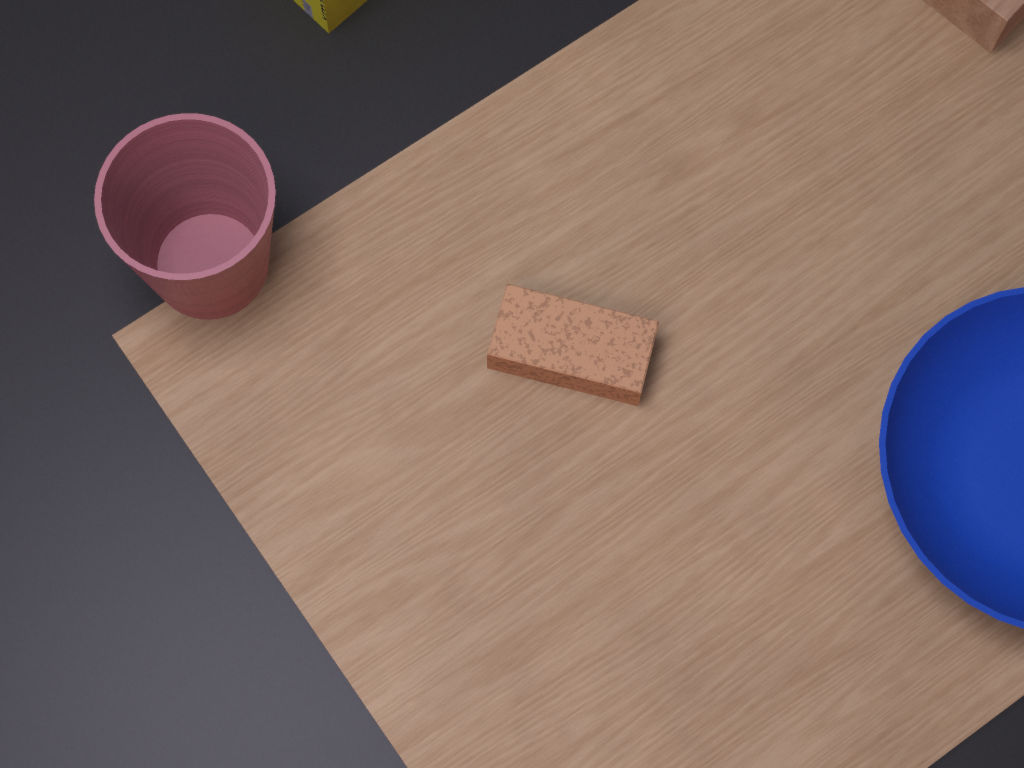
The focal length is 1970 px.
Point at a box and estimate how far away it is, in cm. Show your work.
Pixel: (572, 344)
Edges: (495, 325), (648, 363)
Size in pixels = sqrt((648 - 495)**2 + (363 - 325)**2) = 158 px
Physical size ~ 7.4 cm
Depth = focal length * physical size / size in pixels = 1970 * 7.4 / 158 = 92.3 cm
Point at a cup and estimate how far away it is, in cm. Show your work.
Pixel: (190, 212)
Edges: (125, 136), (265, 277)
Size in pixels = sqrt((265 - 125)**2 + (277 - 136)**2) = 199 px
Physical size ~ 9.4 cm
Depth = focal length * physical size / size in pixels = 1970 * 9.4 / 199 = 93.1 cm
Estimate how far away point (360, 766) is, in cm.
88.3
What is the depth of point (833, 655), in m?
0.899
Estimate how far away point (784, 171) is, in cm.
97.1
